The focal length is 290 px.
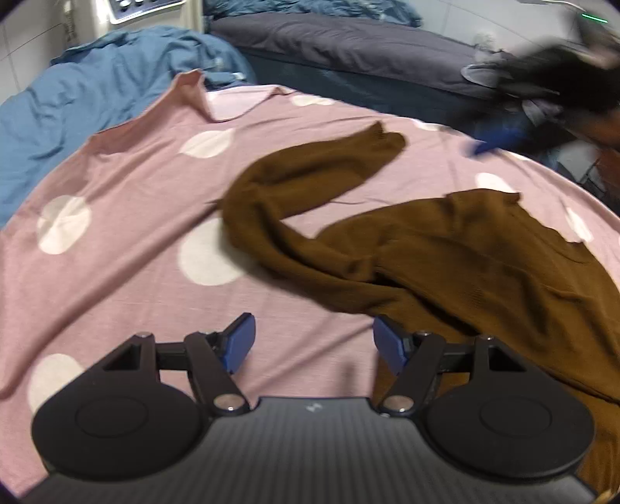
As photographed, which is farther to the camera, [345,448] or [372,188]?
[372,188]

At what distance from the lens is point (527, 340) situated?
0.674ft

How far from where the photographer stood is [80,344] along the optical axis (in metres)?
0.170

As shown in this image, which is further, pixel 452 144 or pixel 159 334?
pixel 452 144

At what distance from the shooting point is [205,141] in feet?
1.064

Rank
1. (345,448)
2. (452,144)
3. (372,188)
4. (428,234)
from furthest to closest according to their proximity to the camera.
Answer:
(452,144), (372,188), (428,234), (345,448)

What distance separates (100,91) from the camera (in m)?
0.322

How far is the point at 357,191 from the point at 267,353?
188 millimetres

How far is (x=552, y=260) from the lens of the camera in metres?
0.271

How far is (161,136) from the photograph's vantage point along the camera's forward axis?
0.323 m

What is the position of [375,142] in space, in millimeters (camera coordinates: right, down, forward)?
(81, -133, 340)

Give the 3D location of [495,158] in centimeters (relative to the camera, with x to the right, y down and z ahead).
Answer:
(30.2, -14.7, 38.6)

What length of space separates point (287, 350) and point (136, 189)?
23.0cm

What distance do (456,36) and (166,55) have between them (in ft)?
4.631

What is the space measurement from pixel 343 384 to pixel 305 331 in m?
0.048

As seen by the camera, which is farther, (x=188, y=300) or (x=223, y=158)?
(x=223, y=158)

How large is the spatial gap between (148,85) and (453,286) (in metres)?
0.517

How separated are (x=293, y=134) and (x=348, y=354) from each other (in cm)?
26.9

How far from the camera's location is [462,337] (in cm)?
20.9

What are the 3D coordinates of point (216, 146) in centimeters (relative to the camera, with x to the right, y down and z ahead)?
(-11.1, -12.1, 31.8)

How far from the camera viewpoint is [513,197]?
0.319m

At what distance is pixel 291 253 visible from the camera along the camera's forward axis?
0.217 m

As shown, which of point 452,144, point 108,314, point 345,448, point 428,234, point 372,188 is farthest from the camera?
point 452,144
